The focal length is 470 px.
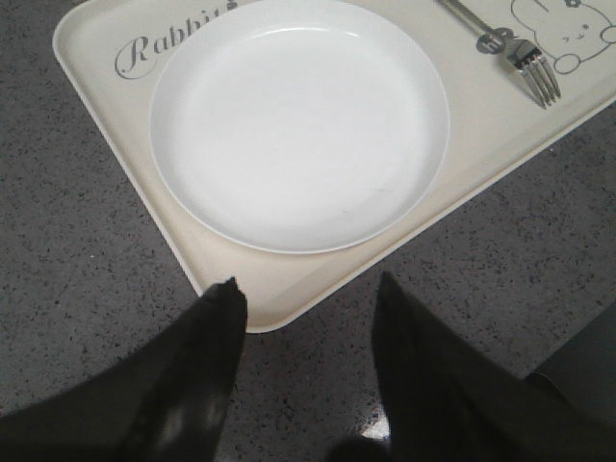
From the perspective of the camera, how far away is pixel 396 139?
306 millimetres

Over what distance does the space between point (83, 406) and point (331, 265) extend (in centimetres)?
21.2

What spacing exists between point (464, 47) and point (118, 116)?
0.242m

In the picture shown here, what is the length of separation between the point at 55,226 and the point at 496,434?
28.3 cm

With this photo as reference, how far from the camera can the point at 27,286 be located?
270 mm

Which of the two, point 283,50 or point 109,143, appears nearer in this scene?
point 109,143

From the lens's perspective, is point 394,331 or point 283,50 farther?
point 283,50

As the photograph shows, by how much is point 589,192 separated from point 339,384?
0.634ft

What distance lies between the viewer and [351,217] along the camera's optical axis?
0.932 ft

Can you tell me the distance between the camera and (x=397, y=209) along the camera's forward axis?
284mm

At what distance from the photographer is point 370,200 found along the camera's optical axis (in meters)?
0.289

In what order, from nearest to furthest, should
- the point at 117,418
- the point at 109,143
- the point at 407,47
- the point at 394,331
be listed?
the point at 117,418 < the point at 394,331 < the point at 109,143 < the point at 407,47

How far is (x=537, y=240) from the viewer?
0.282m

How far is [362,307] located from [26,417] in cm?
21.5

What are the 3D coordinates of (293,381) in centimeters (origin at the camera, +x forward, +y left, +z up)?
(25.1, 0.8, -9.1)

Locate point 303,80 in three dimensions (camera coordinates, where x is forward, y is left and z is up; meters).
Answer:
(0.324, 0.004, 0.089)

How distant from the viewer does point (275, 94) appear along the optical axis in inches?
12.56

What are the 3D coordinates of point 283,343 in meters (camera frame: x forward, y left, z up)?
(0.258, 0.014, -0.073)

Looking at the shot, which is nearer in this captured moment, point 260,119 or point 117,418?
point 117,418

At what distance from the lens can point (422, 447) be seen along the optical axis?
0.290 ft

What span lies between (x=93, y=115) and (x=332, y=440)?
237mm

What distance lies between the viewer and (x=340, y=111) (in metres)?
0.314

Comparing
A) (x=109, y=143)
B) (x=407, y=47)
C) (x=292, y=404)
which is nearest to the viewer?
(x=292, y=404)
